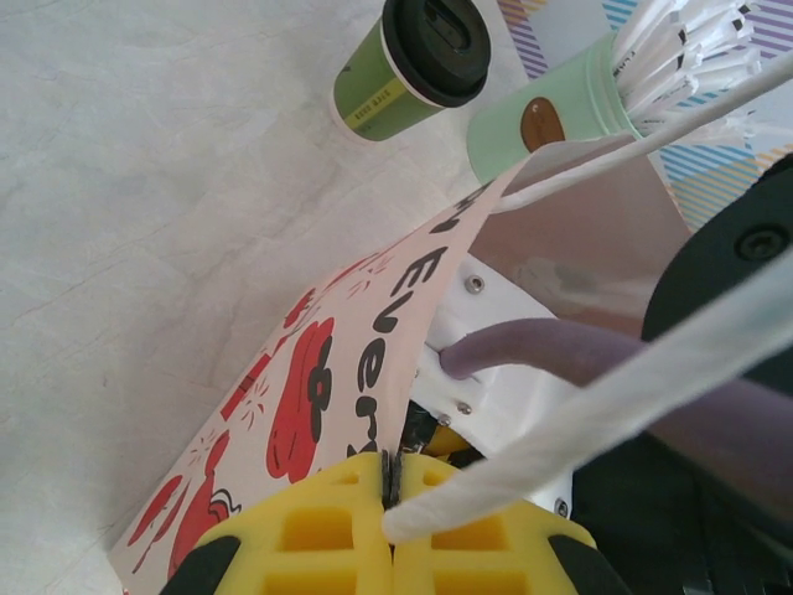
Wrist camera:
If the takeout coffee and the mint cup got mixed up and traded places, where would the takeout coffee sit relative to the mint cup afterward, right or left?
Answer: right
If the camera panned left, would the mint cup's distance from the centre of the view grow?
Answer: yes
